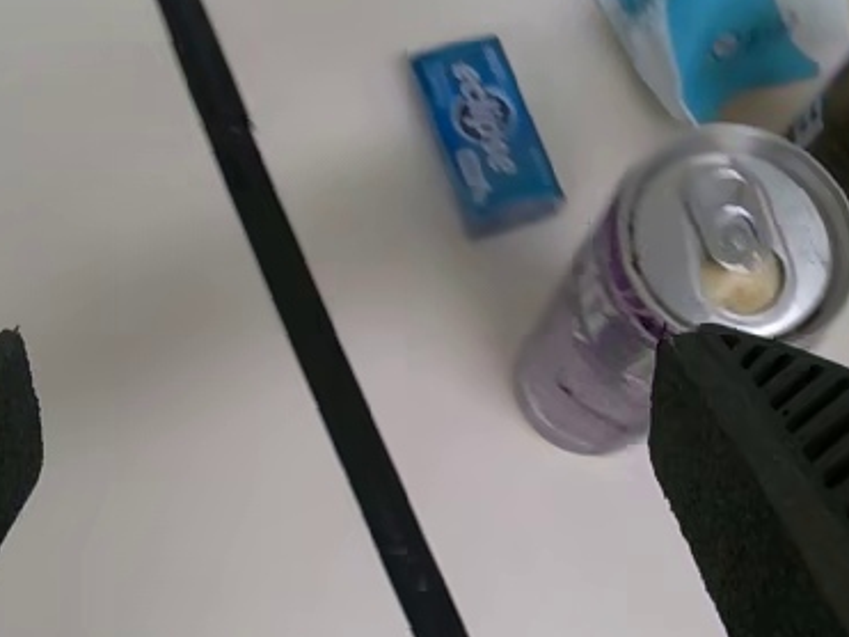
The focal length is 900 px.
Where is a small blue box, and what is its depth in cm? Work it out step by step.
Pixel: (490, 147)
Edge pixels: (457, 43), (518, 223)
Apparent size = √((518 - 457)² + (223 - 43)²) = 190 px
Actual size ≈ 8.0 cm
Distance = focal length · actual size / apparent size = 900 · 8.0 / 190 = 37.9 cm
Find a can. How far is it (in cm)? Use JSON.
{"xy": [731, 230], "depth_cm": 20.4}
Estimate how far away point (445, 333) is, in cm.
35.0
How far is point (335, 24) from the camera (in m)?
0.389
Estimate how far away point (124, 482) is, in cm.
32.9
